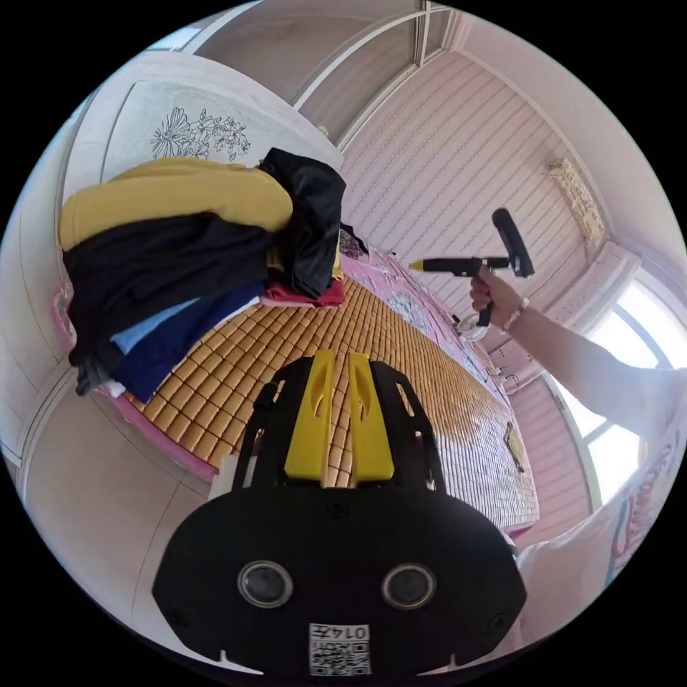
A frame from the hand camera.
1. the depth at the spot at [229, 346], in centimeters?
Maybe 33.0 cm.
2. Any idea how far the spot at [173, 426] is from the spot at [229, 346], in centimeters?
I'd say 17.2 cm.
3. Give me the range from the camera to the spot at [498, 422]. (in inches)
It's about 36.2 in away.
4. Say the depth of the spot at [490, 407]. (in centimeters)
About 97.7 cm.
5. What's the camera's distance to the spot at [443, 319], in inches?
About 56.8 in from the camera.
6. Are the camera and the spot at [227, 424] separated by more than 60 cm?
nope
